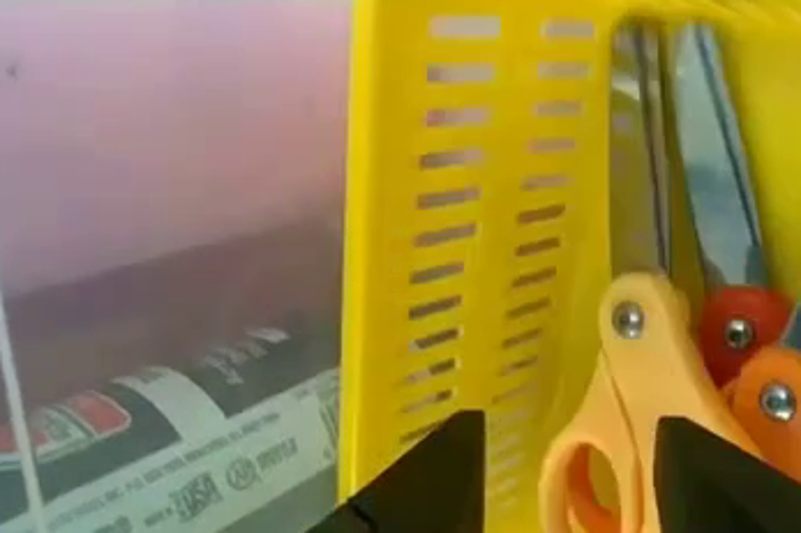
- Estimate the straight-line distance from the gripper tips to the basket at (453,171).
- Approximately 5.0 centimetres.
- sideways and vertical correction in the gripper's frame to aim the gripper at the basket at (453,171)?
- 1.9 centimetres to the left, then 3.4 centimetres up.
